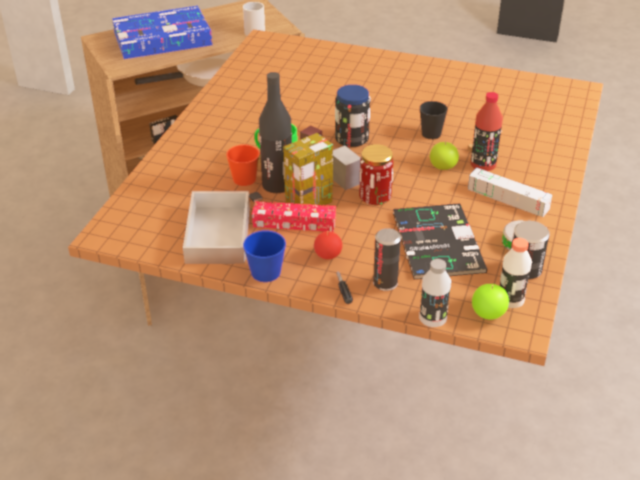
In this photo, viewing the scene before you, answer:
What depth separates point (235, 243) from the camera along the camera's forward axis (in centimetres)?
211.0

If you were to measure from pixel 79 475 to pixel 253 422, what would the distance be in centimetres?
51.9

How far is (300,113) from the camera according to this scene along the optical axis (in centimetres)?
254.0

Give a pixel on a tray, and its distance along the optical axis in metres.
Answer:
(216, 228), 2.152 metres

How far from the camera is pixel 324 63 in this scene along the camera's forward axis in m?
2.753

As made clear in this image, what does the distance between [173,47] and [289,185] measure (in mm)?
1057

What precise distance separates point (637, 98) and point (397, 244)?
8.969 feet

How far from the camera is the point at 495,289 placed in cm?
189.3

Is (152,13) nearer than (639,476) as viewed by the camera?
No

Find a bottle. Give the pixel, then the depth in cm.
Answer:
(435, 295), 185.2 cm

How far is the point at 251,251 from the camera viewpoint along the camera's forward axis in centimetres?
202.4

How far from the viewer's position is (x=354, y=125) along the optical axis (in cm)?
236.2

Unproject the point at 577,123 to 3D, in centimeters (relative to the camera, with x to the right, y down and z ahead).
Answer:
(68.5, -31.0, 249.6)

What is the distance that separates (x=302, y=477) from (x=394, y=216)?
893mm

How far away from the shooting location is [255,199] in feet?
7.314

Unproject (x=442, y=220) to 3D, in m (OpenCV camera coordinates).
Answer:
(0.281, -0.045, 2.156)

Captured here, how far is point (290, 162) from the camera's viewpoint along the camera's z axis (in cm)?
212.3

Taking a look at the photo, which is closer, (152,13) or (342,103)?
(342,103)

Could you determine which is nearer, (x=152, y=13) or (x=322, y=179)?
(x=322, y=179)
